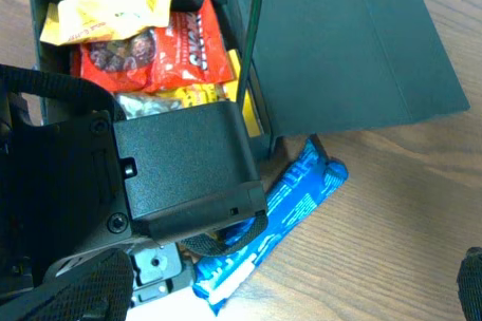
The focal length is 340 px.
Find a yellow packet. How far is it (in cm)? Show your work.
Position in the image: (107, 14)
Endpoints: (47, 17), (169, 6)
Span in the image = √((169 − 47)² + (17 − 6)²) = 122 px
Physical span ≈ 11.0 cm
Depth = focal length × physical span ÷ span in the image = 340 × 11.0 ÷ 122 = 30.7 cm
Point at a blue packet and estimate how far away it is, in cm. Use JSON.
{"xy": [316, 174], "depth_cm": 32.2}
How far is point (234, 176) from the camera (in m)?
0.13
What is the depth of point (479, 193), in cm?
37.7
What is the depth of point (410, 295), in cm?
34.2
